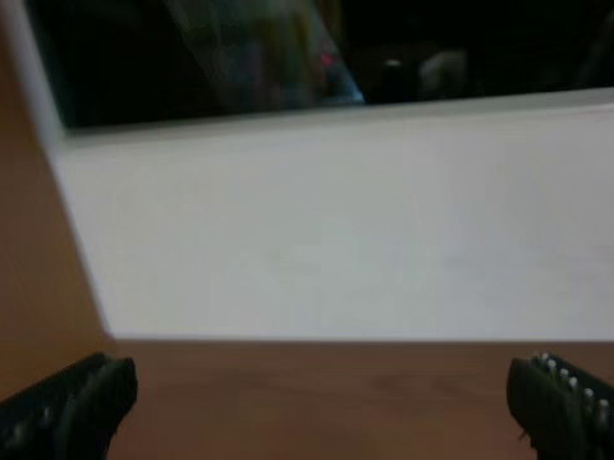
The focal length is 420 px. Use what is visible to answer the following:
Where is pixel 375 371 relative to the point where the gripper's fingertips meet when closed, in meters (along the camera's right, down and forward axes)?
(0.103, 0.183, 0.538)

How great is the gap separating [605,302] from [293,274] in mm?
486

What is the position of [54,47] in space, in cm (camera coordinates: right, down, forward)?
(-40.3, -29.2, 67.6)

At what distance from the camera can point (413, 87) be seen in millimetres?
599

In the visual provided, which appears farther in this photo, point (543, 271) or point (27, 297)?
point (27, 297)

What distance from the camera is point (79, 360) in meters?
0.750

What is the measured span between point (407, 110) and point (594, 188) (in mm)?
281

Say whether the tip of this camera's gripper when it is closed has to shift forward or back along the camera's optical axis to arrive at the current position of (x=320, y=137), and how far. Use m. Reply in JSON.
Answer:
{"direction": "forward", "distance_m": 0.509}

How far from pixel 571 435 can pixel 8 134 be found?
0.766 meters

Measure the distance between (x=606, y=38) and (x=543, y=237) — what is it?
27.8 centimetres

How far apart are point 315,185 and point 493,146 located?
0.258 metres

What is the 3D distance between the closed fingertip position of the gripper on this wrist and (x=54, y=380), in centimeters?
5.2

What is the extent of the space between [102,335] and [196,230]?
0.305 meters

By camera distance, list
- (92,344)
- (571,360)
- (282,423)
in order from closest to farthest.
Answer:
1. (282,423)
2. (571,360)
3. (92,344)

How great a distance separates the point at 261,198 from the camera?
655mm

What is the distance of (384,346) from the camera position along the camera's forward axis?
0.688m

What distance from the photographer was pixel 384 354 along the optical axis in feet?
2.198

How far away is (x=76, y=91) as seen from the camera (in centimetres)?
69.3

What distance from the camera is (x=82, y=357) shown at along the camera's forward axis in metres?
0.757

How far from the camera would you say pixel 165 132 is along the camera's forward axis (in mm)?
664

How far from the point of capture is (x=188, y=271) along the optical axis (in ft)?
2.387

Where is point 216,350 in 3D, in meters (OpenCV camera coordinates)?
(-0.157, 0.211, 0.733)

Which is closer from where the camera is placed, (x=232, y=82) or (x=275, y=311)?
(x=232, y=82)

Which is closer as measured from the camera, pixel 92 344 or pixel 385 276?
pixel 385 276

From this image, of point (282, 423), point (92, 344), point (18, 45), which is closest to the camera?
point (282, 423)

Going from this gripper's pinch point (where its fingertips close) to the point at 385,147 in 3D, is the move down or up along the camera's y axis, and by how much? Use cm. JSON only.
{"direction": "up", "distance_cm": 15.2}

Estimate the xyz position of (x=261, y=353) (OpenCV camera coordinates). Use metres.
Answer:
(-0.077, 0.211, 0.713)
